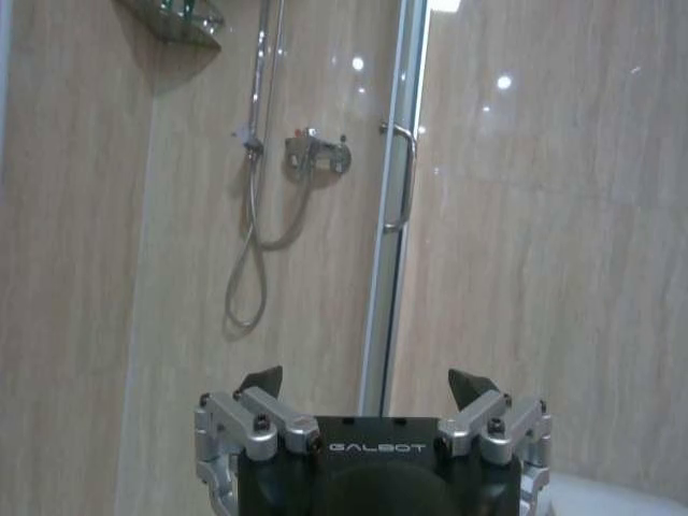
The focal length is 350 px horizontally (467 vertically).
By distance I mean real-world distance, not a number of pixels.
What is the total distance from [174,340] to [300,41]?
0.836 m

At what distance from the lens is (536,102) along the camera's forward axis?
3.505 ft

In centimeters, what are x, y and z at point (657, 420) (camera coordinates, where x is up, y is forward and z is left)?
(-35.7, 102.2, -89.6)

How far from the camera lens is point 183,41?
1.155 meters

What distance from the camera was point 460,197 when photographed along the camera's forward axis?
1085mm

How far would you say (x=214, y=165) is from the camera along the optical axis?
1.148 m

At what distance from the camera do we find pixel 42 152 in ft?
2.730

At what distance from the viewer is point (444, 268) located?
3.561 ft

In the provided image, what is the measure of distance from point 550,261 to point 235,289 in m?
0.978

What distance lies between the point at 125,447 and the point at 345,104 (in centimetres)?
110.9

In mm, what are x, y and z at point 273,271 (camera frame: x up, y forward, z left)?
(-31, 1127, 243)

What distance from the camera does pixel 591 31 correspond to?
3.456 ft

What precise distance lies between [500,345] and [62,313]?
1.223 m

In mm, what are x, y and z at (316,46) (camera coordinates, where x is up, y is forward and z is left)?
(509, 1132, 106)

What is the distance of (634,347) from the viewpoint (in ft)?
3.389

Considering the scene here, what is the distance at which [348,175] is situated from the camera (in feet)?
3.659

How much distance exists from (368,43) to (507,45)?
0.428 meters

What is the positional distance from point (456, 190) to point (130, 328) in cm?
110.7
